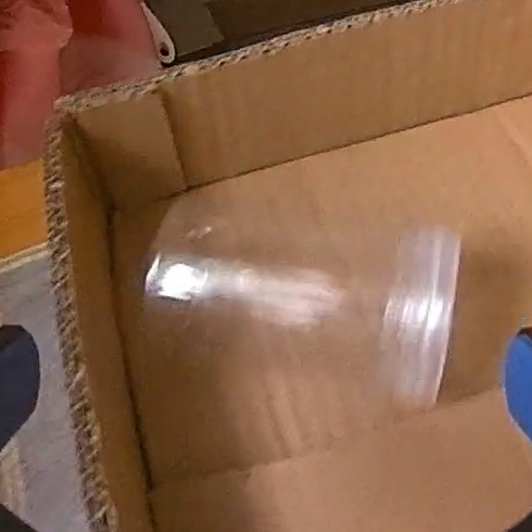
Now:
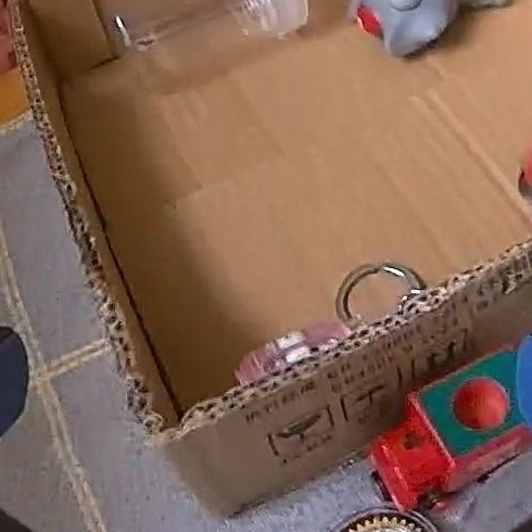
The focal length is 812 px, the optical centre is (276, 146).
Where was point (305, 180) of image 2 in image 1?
[427, 465]
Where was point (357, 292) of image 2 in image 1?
out of view
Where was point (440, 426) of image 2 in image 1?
out of view
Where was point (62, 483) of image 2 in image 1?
out of view
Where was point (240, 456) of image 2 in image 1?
out of view
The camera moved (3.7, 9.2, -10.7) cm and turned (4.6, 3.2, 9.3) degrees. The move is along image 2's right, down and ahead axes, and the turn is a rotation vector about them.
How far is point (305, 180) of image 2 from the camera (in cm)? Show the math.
Same point in image 1: (427, 465)
Lens distortion: too large to triangulate
Estimated depth ≈ 32.7 cm
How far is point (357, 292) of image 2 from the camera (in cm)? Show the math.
Same point in image 1: out of view, so can't triangulate
Estimated depth ≈ 28.9 cm
